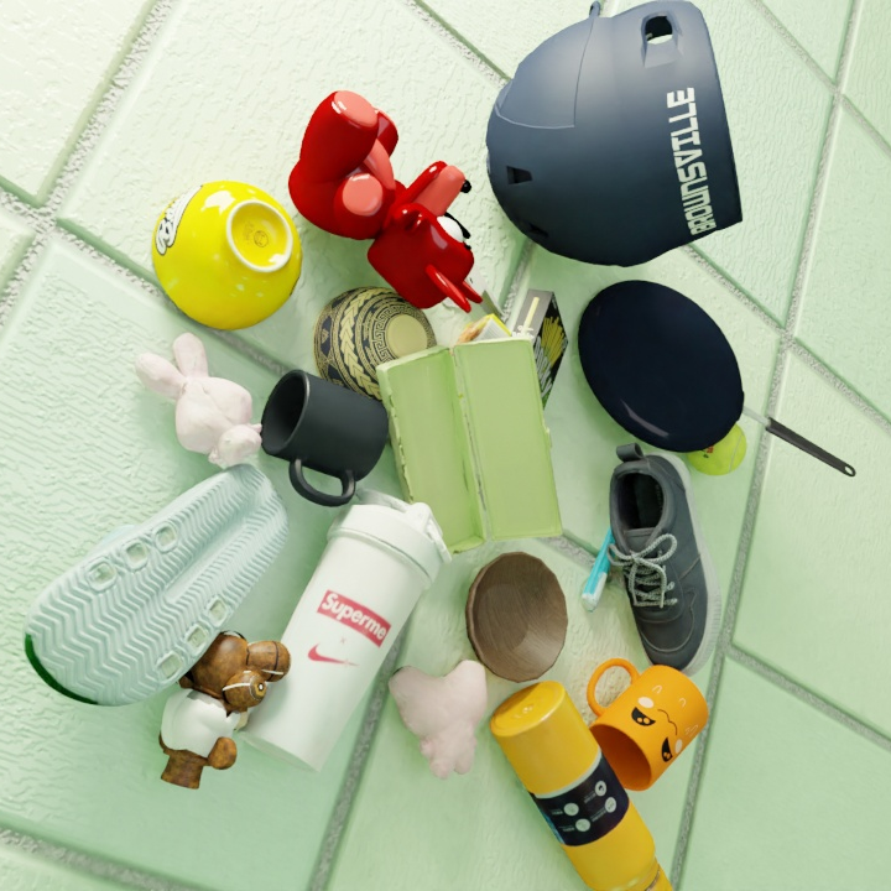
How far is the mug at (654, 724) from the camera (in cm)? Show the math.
Edges: (629, 661), (629, 790)
Physical size ≈ 12.4 cm
Size in the image = 790 − 661 = 129 px
Focal length ≈ 1140 px
Depth = focal length × physical size ÷ size in the image = 1140 × 12.4 ÷ 129 = 109.6 cm
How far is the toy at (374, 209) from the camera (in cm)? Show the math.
Edges: (300, 149), (481, 297)
Physical size ≈ 19.4 cm
Size in the image = √((481 − 300)² + (297 − 149)²) = 234 px
Depth = focal length × physical size ÷ size in the image = 1140 × 19.4 ÷ 234 = 94.5 cm
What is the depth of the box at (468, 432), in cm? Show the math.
Edges: (439, 346), (475, 548)
Physical size ≈ 17.4 cm
Size in the image = √((475 − 439)² + (548 − 346)²) = 205 px
Depth = focal length × physical size ÷ size in the image = 1140 × 17.4 ÷ 205 = 96.8 cm
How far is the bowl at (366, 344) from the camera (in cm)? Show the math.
Edges: (324, 378), (406, 300)
Physical size ≈ 9.6 cm
Size in the image = √((406 − 324)² + (378 − 300)²) = 113 px
Depth = focal length × physical size ÷ size in the image = 1140 × 9.6 ÷ 113 = 96.8 cm
